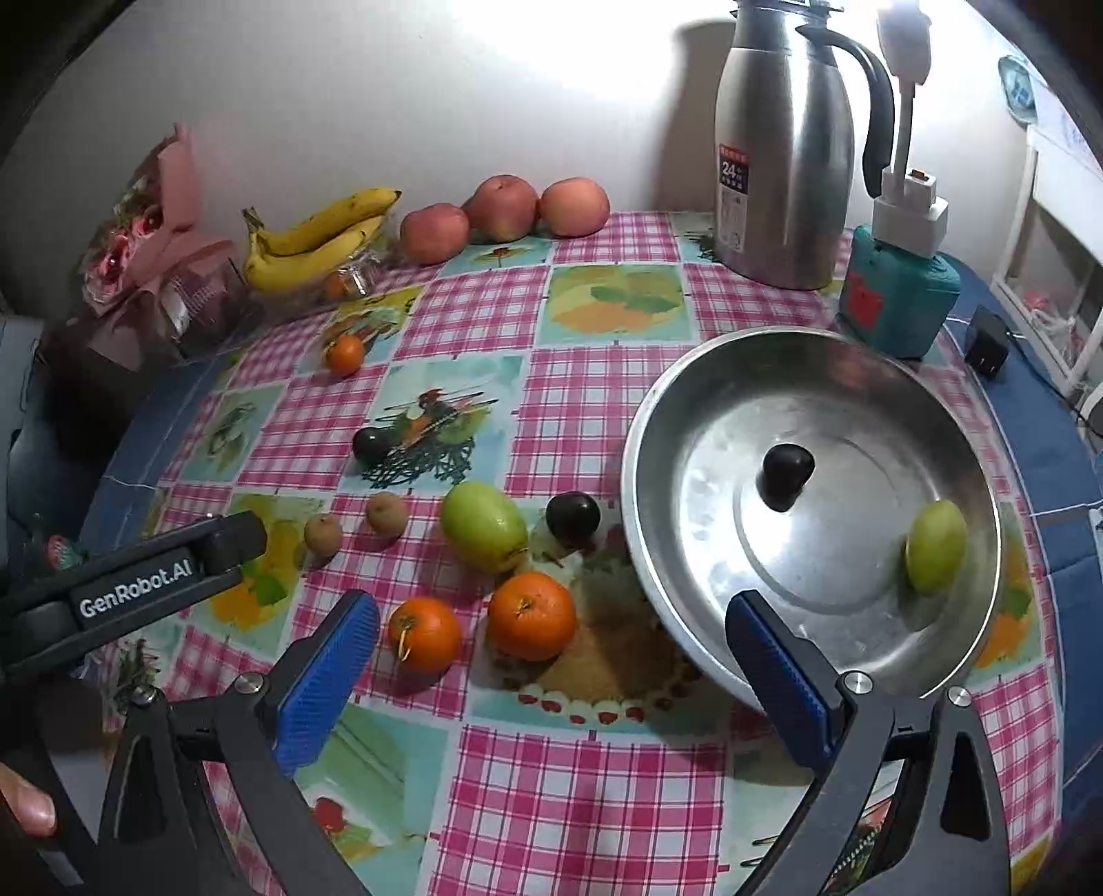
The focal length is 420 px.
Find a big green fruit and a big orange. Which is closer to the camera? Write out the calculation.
Big green fruit: pixel (484, 527), depth: about 19.2 cm
Big orange: pixel (530, 617), depth: about 16.7 cm
Compare the depths: 16.7 < 19.2
Answer: big orange
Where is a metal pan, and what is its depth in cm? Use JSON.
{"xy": [825, 558], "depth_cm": 18.5}
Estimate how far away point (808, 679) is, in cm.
6.6
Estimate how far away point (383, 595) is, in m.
0.22
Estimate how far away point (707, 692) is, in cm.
16.4
